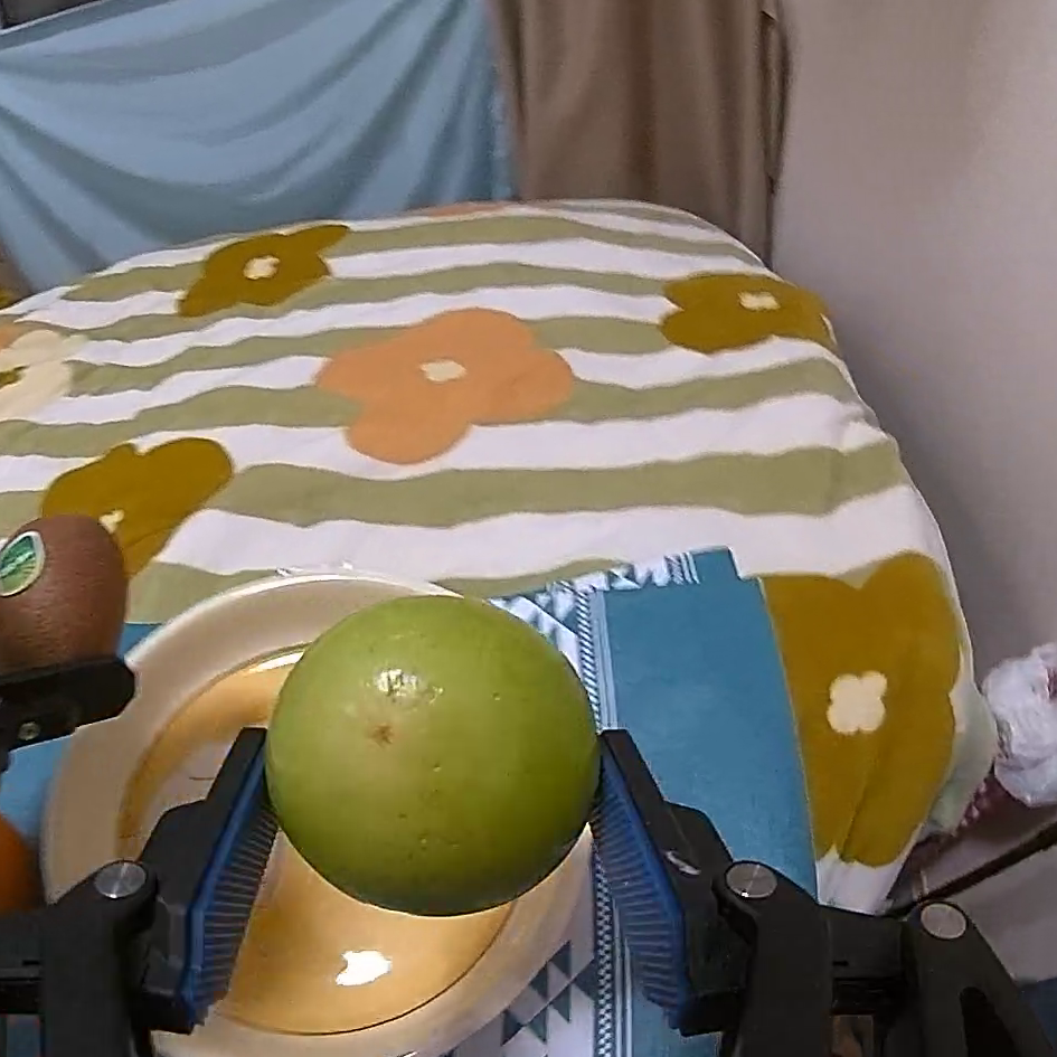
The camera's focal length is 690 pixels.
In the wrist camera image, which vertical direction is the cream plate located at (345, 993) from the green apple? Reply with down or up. down
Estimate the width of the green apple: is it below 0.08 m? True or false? True
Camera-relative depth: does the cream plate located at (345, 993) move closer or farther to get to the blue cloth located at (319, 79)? farther
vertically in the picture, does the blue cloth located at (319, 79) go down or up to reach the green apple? down
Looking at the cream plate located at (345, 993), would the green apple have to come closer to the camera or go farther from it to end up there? farther
